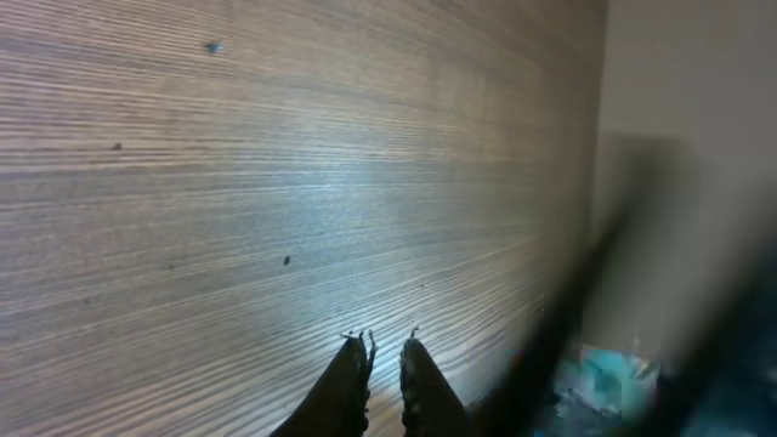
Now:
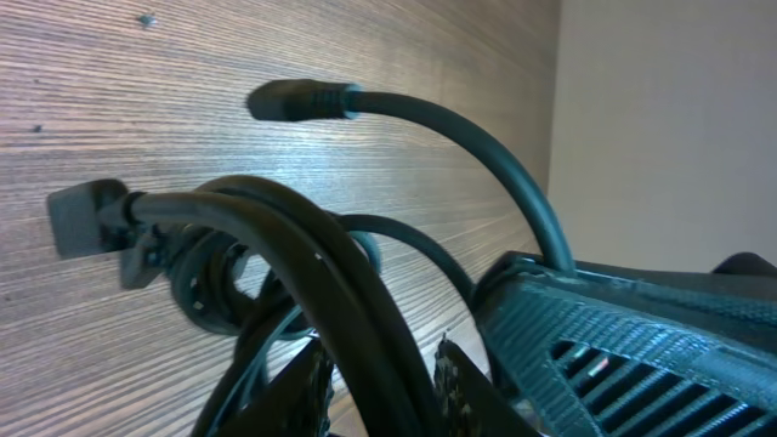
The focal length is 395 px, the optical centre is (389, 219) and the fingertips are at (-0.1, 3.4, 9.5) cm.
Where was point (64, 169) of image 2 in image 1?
[138, 183]
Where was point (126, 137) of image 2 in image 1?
[192, 154]
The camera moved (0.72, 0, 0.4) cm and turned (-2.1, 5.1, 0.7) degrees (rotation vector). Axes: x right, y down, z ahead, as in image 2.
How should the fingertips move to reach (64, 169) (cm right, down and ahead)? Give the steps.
Same point in image 1: (138, 183)
Lens distortion: small
Without the rotation = (138, 183) rotated by (2.1, -5.1, -0.7) degrees = (84, 169)
Parallax in x = 84 − 64 = 20 px
Pixels from centre = 84 − 389 = -305 px
Depth = (focal length × move right − pixels from centre × move ahead) / parallax = (395 × 0.72 − (-305) × 0.4) / 20 = (284.4 − (-122)) / 20 = 406.4 / 20 = 20.3 cm
Right of the camera ≈ -16.9 cm
Down from the camera ≈ -2.6 cm
Offset = (right, down, depth) − fingertips = (-16.9, -2.6, 20.3) − (-0.1, 3.4, 9.5) = (-16.8, -6.0, 10.8) cm
Is that point where the fingertips would close? no
